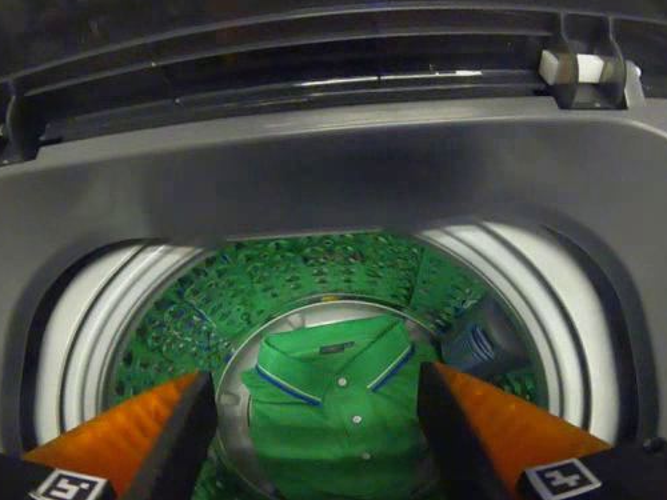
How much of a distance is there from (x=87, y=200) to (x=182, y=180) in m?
0.050

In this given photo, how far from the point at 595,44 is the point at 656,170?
0.198 feet

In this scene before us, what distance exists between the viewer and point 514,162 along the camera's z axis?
0.511 feet

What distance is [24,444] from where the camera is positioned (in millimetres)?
157

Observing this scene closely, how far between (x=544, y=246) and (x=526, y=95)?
0.303 ft

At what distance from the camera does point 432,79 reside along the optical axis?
145 millimetres

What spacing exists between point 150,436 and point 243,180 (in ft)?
0.368

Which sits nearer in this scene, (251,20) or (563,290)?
(251,20)

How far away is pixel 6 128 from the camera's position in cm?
13.5

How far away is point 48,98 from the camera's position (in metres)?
0.140

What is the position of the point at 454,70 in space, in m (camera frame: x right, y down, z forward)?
(0.047, -0.077, 0.146)

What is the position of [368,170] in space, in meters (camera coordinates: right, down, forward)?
(0.014, -0.035, 0.161)

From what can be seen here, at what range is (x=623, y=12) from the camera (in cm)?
11.6

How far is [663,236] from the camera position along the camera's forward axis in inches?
5.23

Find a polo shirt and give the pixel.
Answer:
(332, 426)

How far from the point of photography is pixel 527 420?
0.365 ft

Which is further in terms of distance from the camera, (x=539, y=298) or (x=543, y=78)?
(x=539, y=298)
